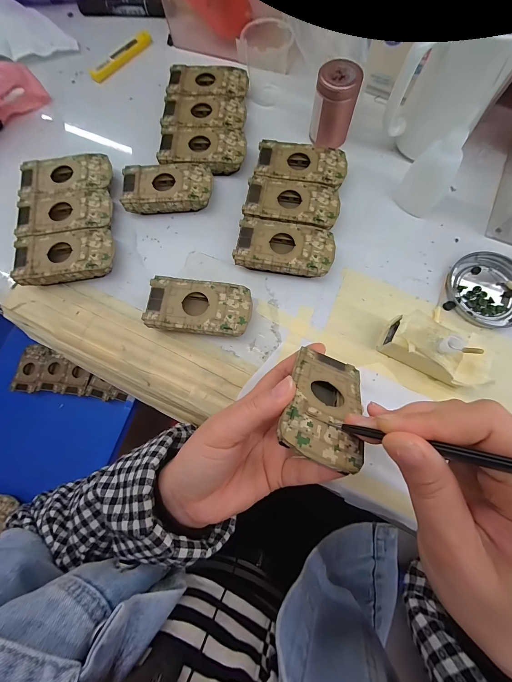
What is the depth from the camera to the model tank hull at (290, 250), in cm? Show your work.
Opposite edges: (236, 242), (334, 256)
Real size across the line of sight: about 10.2 cm
Size in pixels = sqrt((334 - 236)^2 + (256 - 242)^2) = 99 px
Focal length: about 280 px
Depth = focal length * real size / size in pixels = 280 * 10.2 / 99 = 28.8 cm
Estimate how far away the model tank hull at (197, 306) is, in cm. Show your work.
Opposite edges: (147, 301), (252, 312)
Real size across the line of sight: about 10.3 cm
Size in pixels = sqrt((252 - 147)^2 + (312 - 301)^2) = 106 px
Depth = focal length * real size / size in pixels = 280 * 10.3 / 106 = 27.2 cm
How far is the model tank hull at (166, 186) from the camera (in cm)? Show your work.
Opposite edges: (122, 190), (212, 185)
Real size across the line of sight: about 10.1 cm
Size in pixels = sqrt((212 - 122)^2 + (190 - 185)^2) = 90 px
Depth = focal length * real size / size in pixels = 280 * 10.1 / 90 = 31.4 cm
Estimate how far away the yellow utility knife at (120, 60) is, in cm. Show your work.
Opposite edges: (92, 79), (150, 35)
Real size across the line of sight: about 10.1 cm
Size in pixels = sqrt((150 - 92)^2 + (79 - 35)^2) = 73 px
Depth = focal length * real size / size in pixels = 280 * 10.1 / 73 = 38.7 cm
